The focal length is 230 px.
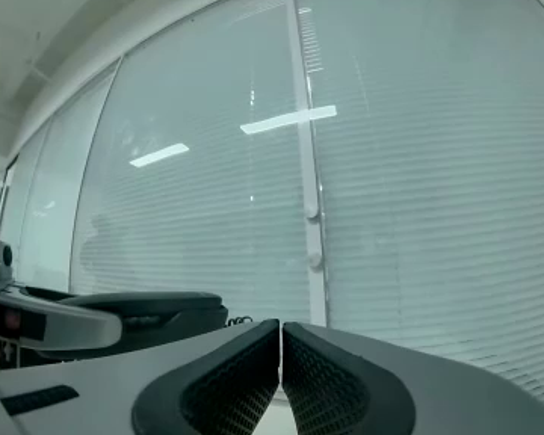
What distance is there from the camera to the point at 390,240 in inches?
17.40

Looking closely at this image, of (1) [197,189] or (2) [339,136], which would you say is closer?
(2) [339,136]

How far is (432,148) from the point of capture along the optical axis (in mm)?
440

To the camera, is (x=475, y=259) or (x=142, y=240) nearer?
(x=475, y=259)

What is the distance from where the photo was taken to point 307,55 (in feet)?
2.01

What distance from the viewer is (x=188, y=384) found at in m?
0.06

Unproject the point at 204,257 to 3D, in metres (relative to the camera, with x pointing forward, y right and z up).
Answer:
(0.586, -0.176, -0.106)

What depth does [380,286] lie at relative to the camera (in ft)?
1.42

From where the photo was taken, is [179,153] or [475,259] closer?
[475,259]

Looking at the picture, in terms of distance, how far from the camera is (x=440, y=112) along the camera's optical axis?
44.6 cm

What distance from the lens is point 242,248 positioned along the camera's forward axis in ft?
1.82

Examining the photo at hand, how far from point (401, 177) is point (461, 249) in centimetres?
20.2

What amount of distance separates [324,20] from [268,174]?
0.61m

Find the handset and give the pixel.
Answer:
(153, 307)

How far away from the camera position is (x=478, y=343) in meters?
0.33

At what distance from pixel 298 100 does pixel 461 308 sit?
63.7 cm

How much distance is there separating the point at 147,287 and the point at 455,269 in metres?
0.79

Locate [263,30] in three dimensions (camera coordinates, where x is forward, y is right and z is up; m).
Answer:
(0.710, -0.037, 0.701)
